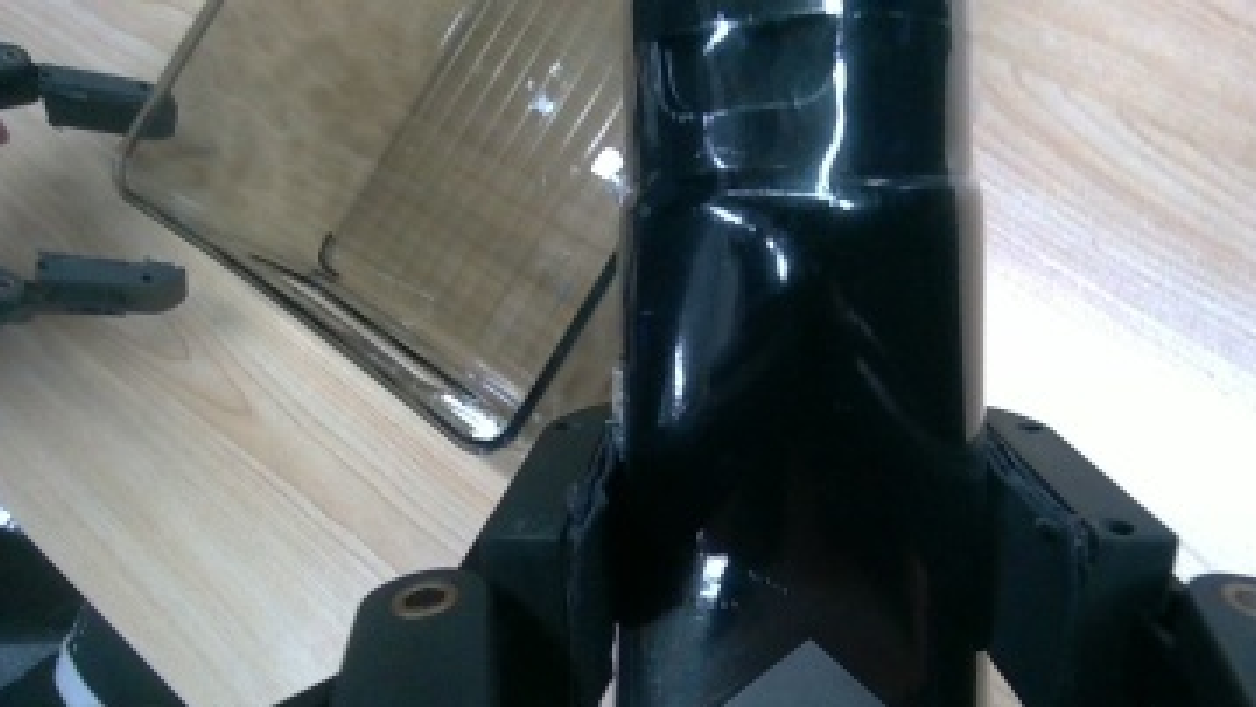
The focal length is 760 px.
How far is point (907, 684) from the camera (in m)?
0.076
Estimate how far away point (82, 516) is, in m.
0.301
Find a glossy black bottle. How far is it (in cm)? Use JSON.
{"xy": [795, 568], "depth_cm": 7.6}
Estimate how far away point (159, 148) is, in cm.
22.1
